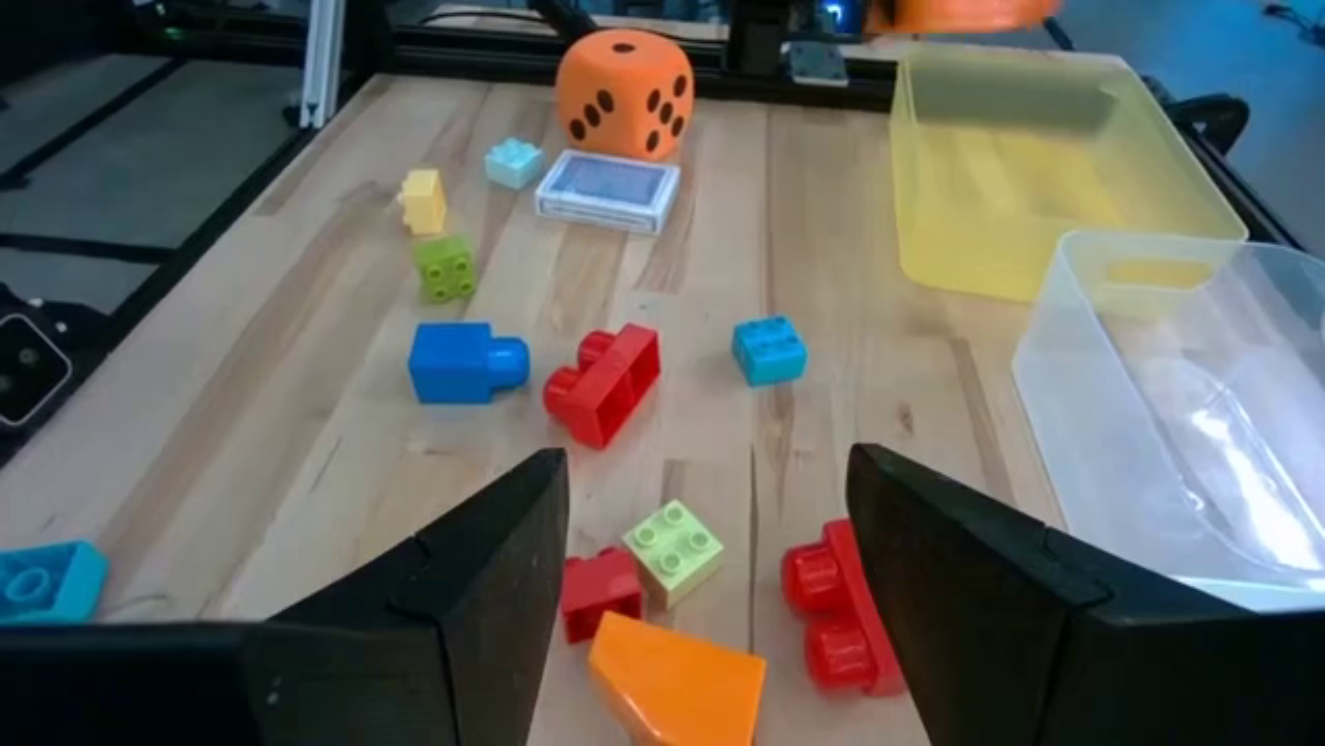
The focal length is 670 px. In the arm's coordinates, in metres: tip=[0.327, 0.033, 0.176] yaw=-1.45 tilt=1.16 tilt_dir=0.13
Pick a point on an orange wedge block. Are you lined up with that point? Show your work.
Orange wedge block: pixel (673, 684)
Going straight down, the gripper lands: below the image
Gap right in the image ≈ -0.007 m
Gap up in the image ≈ 0.027 m
Image right, in the arm's axes = (cos(yaw), sin(yaw)) = (cos(-1.45), sin(-1.45)) = (0.121, -0.993)
Image up, in the arm's axes = (-sin(yaw), cos(yaw)) = (0.993, 0.121)
Move = gap right · image right + gap up · image up = -0.007 · (0.121, -0.993) + 0.027 · (0.993, 0.121) = (0.026, 0.010) m
New position = tip + move = (0.327, 0.033) + (0.026, 0.010) = (0.353, 0.043) m
Length of the move = √(0.026² + 0.010²) = 0.028 m
Lined up (within 0.02 m)? 0.028 ≥ 0.02, so no
